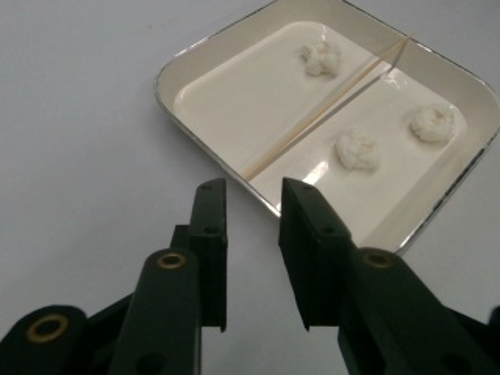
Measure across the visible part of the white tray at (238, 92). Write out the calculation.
Actual size ≈ 15.4 cm
Edge pixels: (228, 26), (444, 199)
Size in the image = √((444 − 228)² + (199 − 26)²) = 277 px
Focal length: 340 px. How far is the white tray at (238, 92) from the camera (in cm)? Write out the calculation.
Distance = focal length × actual size ÷ size in the image = 340 × 15.4 ÷ 277 = 18.9 cm
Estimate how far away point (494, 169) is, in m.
0.184
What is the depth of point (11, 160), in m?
0.175
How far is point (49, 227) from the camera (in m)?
0.158
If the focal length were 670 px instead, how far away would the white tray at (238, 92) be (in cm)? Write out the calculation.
Distance = focal length × actual size ÷ size in the image = 670 × 15.4 ÷ 277 = 37.2 cm
